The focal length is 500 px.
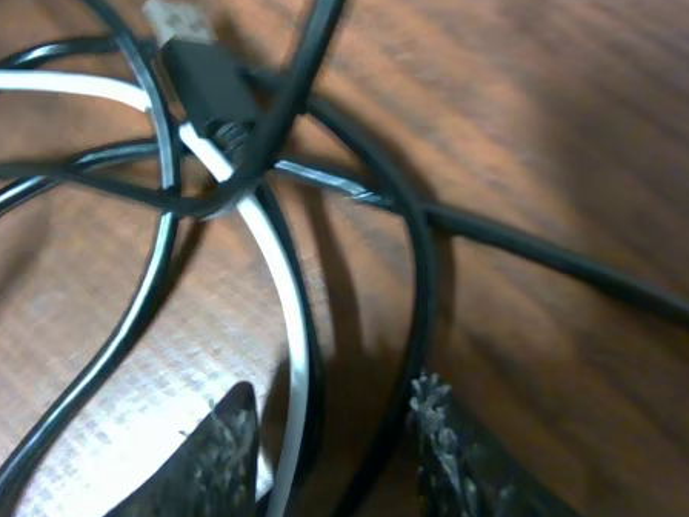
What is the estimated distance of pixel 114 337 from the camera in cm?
10.7

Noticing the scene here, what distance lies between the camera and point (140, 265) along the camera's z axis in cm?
11.1

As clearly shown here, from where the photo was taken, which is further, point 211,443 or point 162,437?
point 162,437

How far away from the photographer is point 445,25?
0.373ft

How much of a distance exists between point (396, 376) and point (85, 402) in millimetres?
68

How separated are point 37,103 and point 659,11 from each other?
146mm

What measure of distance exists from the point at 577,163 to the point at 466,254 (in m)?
0.030

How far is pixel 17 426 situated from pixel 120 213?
0.052 m

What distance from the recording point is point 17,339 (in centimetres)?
11.1

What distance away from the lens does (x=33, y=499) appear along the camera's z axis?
0.104 metres

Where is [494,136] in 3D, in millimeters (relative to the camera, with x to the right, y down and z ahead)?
(32, -26, 108)

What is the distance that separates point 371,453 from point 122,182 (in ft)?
0.263

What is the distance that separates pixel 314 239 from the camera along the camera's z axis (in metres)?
0.108

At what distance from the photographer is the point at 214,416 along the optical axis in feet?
0.286

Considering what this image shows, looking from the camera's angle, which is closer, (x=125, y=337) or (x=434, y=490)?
(x=434, y=490)

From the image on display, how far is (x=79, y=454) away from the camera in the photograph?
105 mm

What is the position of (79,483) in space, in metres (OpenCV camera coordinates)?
(-0.057, 0.048, 0.104)

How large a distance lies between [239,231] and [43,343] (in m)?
0.051

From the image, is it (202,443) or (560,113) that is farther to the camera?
(560,113)

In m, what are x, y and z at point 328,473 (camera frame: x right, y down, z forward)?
(-0.003, 0.043, 0.100)

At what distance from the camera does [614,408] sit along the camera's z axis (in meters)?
0.098
